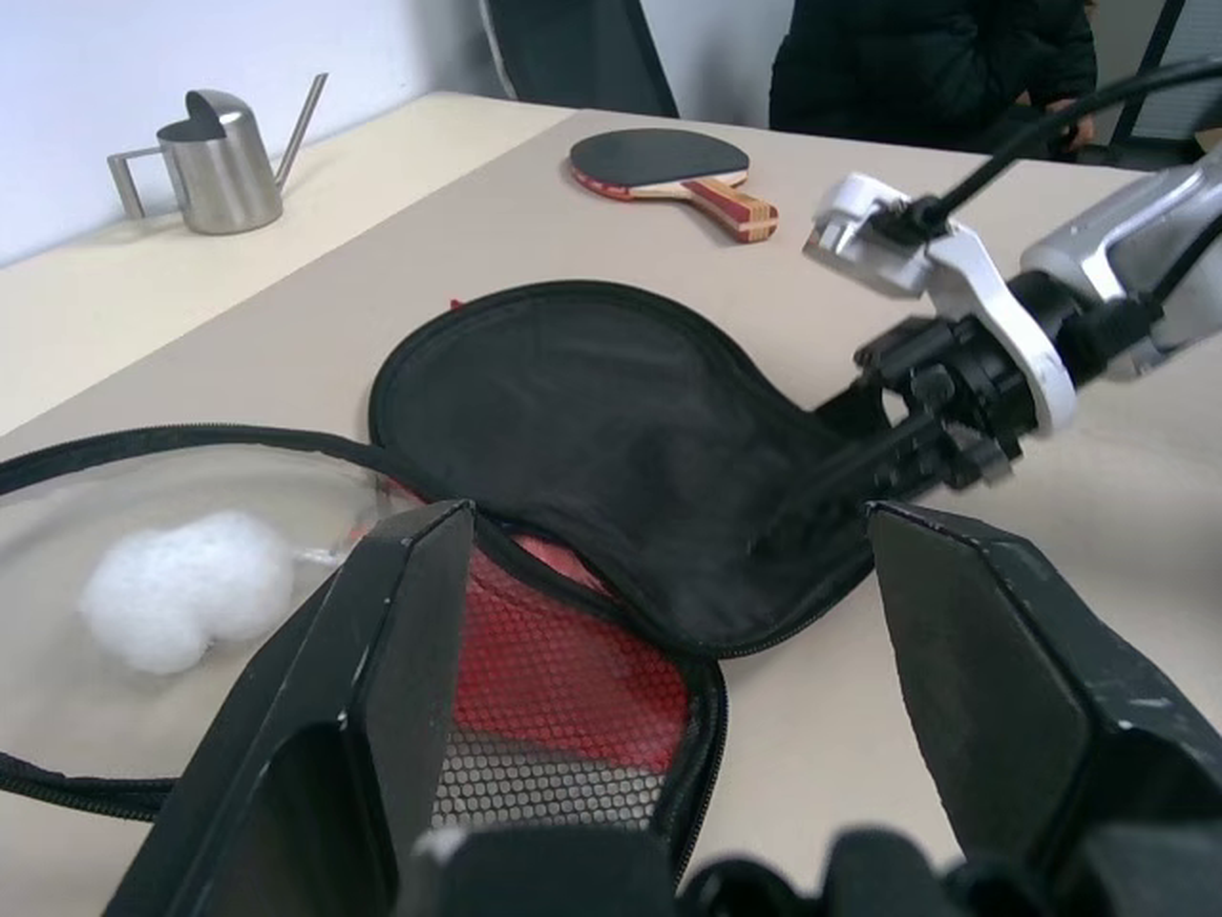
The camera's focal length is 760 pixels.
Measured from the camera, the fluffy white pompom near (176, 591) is 24 centimeters away.
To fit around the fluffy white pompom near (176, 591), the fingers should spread 4 centimeters.
